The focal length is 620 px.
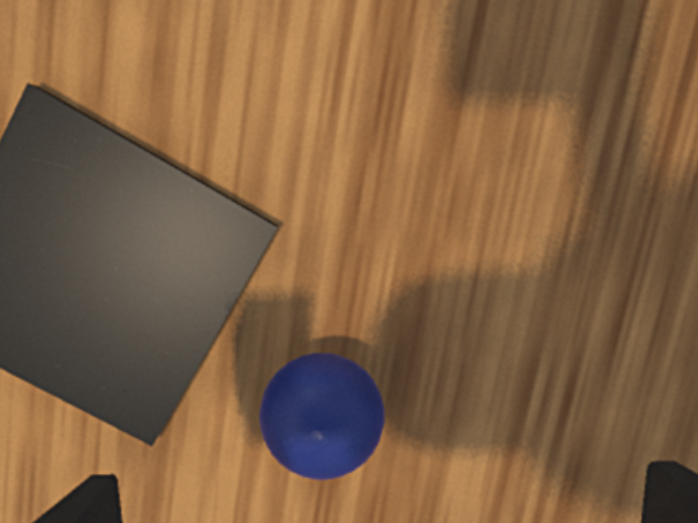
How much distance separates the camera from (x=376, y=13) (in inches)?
7.48

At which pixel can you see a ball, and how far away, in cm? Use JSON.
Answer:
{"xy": [321, 416], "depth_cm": 16.8}

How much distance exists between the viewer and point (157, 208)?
0.610 feet

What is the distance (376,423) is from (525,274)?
2.78 inches

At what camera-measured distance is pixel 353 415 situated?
17.1 centimetres

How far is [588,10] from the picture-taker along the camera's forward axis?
194 millimetres

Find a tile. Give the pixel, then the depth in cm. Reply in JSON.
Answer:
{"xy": [93, 266], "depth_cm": 18.7}

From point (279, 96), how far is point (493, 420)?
0.127 m

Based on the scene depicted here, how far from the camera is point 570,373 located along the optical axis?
210 millimetres

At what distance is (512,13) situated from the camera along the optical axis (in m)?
0.193

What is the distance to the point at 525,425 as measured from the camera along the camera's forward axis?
0.695 feet

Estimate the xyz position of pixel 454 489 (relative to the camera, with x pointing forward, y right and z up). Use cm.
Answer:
(21.4, 3.7, -8.0)

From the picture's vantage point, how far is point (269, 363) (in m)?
0.203

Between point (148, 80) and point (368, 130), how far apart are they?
6.8 centimetres

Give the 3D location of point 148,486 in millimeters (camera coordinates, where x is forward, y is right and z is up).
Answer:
(206, -69, -77)
